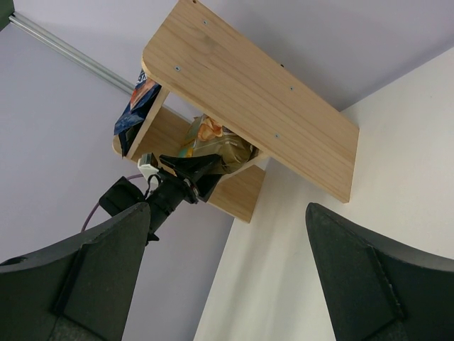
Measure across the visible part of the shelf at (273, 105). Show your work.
Physical span ≈ 47.4 cm
Edge pixels: (158, 29), (354, 159)
Span in pixels = √((354 - 158)² + (159 - 29)²) = 235 px
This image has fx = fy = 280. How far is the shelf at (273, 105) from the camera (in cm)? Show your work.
Depth = focal length × physical span / span in pixels = 280 × 47.4 / 235 = 56.5 cm
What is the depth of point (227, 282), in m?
0.824
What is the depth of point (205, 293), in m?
0.933
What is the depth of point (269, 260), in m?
0.702
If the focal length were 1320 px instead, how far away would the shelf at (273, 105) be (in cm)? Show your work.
Depth = focal length × physical span / span in pixels = 1320 × 47.4 / 235 = 266.2 cm
